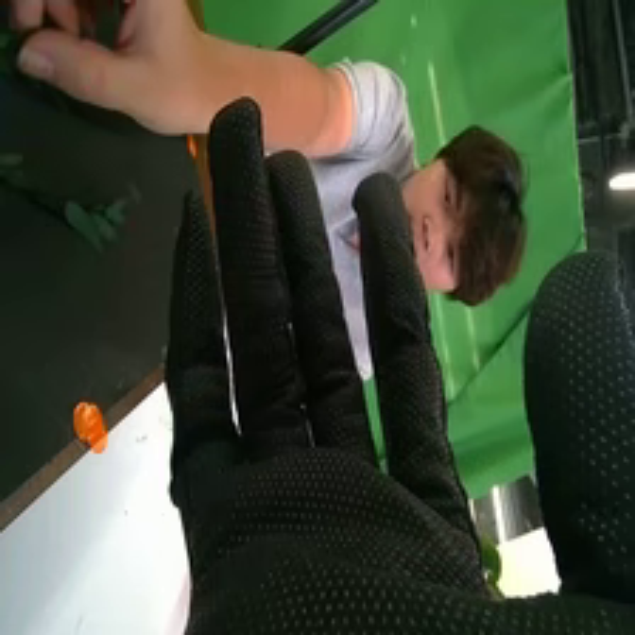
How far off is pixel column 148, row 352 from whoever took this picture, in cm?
around 23.3 cm
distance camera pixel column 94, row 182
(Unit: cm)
around 21.2 cm
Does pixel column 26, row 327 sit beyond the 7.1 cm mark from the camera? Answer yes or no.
yes
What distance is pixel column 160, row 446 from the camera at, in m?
around 0.227 m
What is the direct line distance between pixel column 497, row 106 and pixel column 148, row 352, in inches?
around 51.9 in
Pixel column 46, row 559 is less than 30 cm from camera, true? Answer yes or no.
yes
